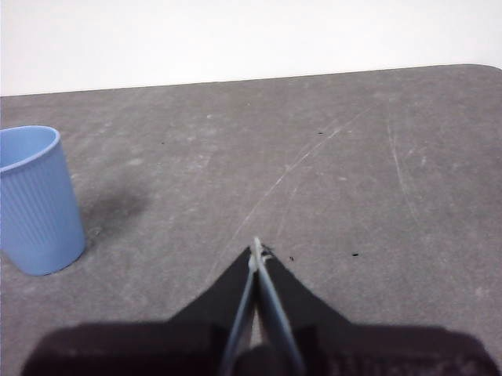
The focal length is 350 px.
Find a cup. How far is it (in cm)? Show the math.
Pixel: (42, 239)
Edges: (42, 126), (42, 274)
Size in pixels = 274 - 126 = 148 px
Actual size ≈ 12.2 cm
Distance from the camera = focal length * actual size / size in pixels = 350 * 12.2 / 148 = 28.9 cm
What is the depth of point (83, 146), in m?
0.502
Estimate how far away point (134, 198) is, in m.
0.385
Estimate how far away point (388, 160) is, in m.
0.413
